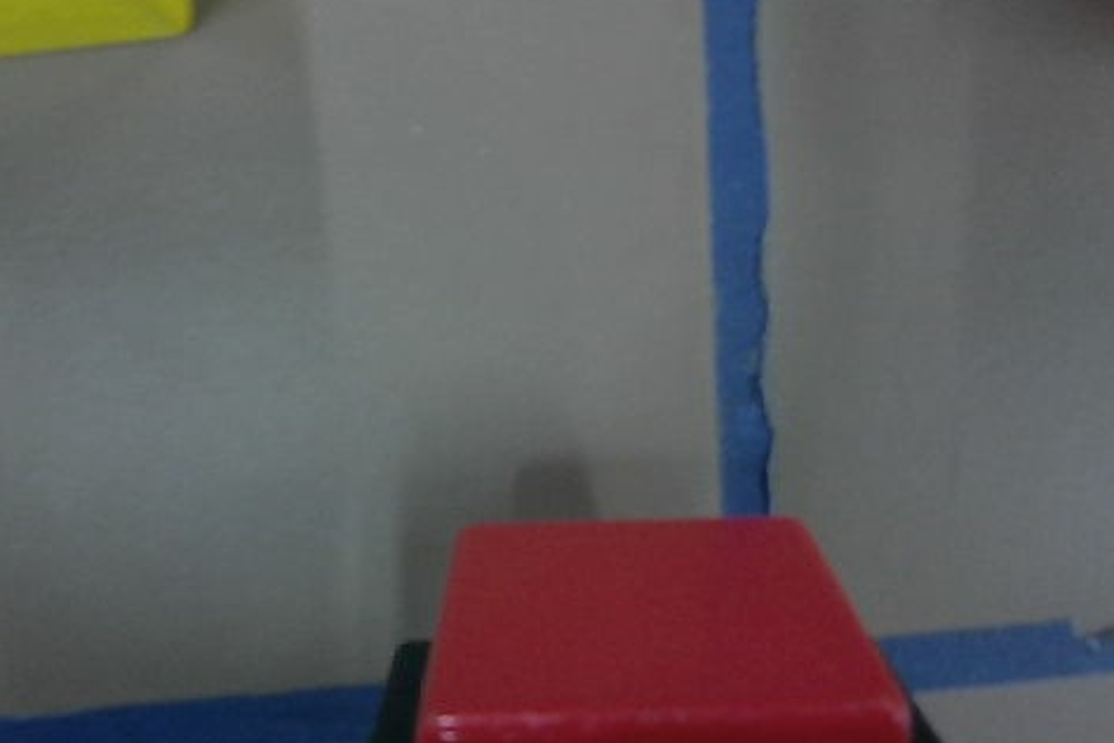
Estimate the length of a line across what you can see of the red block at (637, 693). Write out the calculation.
True size ≈ 5.1 cm
Edges: (424, 693), (901, 693)
Apparent size = 901 − 424 = 477 px
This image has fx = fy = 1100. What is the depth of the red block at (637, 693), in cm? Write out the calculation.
Depth = focal length × true size ÷ apparent size = 1100 × 5.1 ÷ 477 = 11.8 cm
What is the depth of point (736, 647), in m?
0.126
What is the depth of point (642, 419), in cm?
18.2
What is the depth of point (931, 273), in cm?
18.3
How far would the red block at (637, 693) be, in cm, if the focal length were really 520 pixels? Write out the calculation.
Depth = focal length × true size ÷ apparent size = 520 × 5.1 ÷ 477 = 5.6 cm
